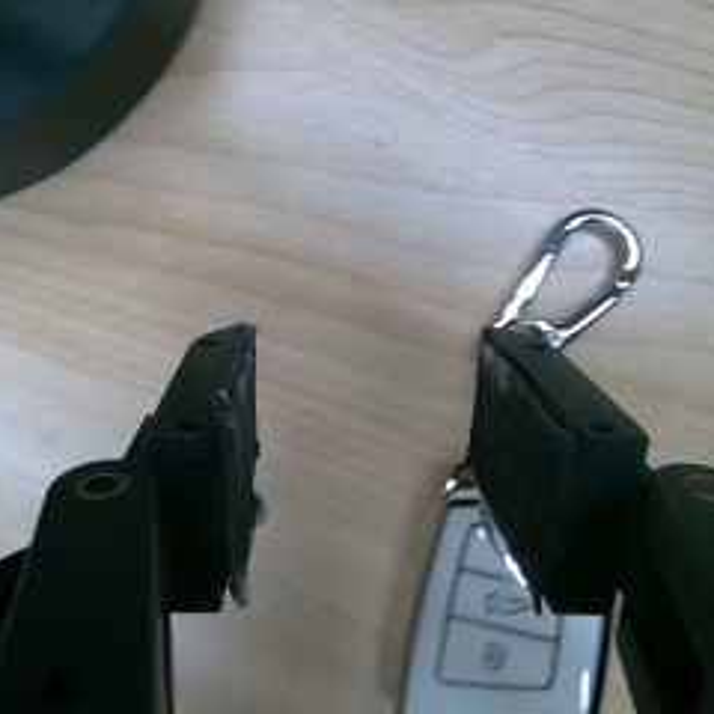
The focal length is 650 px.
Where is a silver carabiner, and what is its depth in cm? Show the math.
Pixel: (623, 275)
Edges: (540, 261), (611, 305)
Apparent size = √((611 − 540)² + (305 − 261)²) = 84 px
True size ≈ 1.9 cm
Depth = focal length × true size / apparent size = 650 × 1.9 / 84 = 14.7 cm
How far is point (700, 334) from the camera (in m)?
0.150
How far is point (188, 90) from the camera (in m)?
0.150
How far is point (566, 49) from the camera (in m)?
0.150
